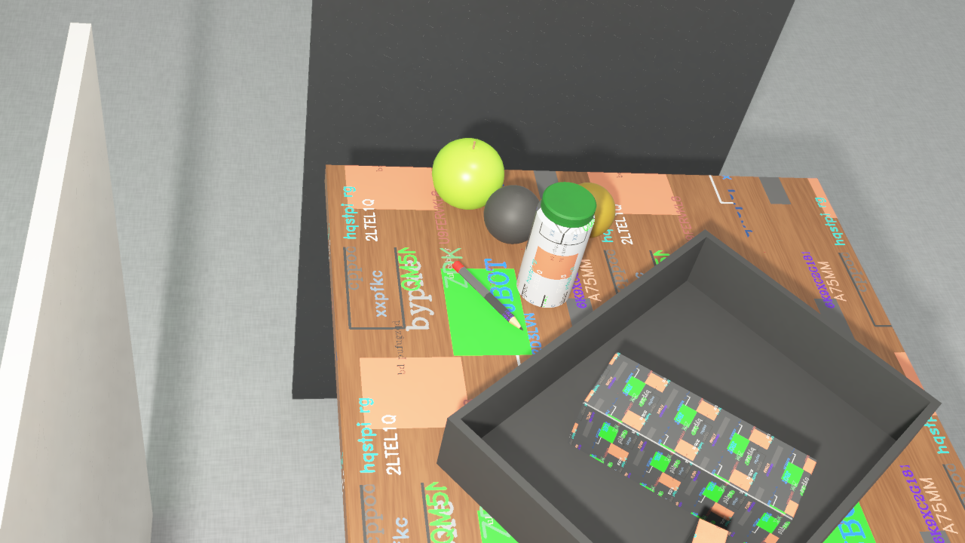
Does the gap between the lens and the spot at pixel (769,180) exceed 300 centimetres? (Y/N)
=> N
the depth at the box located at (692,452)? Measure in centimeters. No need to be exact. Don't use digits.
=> ninety-seven centimetres
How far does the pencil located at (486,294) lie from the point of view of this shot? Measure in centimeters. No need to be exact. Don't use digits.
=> one hundred fourteen centimetres
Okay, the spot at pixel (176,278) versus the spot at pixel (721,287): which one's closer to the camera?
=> the spot at pixel (721,287)
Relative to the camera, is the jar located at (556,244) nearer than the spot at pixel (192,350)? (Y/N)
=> Y
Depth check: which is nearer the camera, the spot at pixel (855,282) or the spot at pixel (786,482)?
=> the spot at pixel (786,482)
